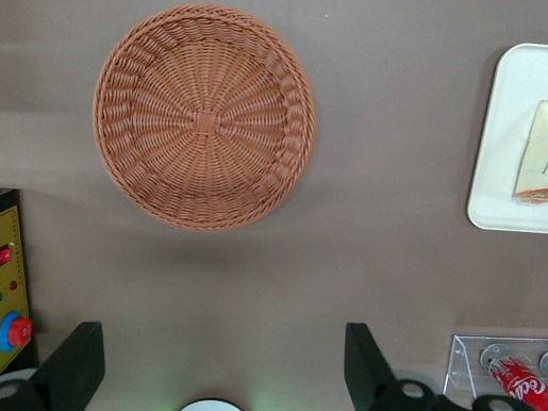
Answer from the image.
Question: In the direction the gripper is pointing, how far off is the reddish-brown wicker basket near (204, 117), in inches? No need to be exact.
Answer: 17 in.

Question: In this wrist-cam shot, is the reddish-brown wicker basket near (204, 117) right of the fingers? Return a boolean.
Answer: False

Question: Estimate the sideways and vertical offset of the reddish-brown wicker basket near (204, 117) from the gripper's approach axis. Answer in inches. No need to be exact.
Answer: Left by 2 in; up by 4 in.

